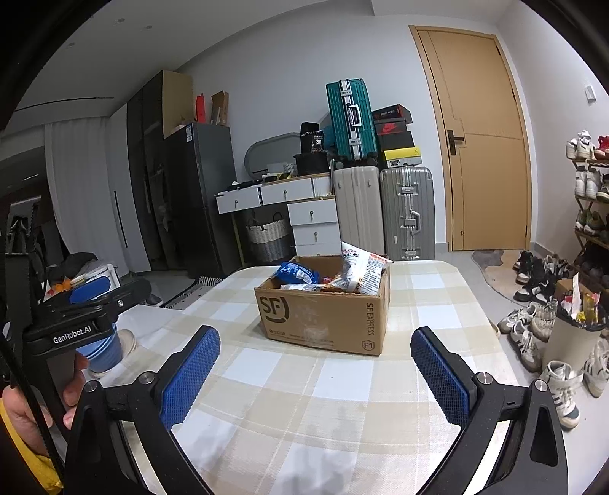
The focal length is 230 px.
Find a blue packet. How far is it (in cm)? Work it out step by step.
Pixel: (296, 272)
Opposite edges: (274, 273), (318, 272)
Apparent size = sqrt((318 - 274)**2 + (273 - 272)**2) = 44 px
Actual size ~ 7.7 cm
Distance = focal length * actual size / apparent size = 230 * 7.7 / 44 = 40.2 cm
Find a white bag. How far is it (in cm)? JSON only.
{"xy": [361, 272], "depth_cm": 29.6}
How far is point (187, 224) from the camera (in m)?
2.119
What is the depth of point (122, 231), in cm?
255.9
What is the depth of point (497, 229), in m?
1.761
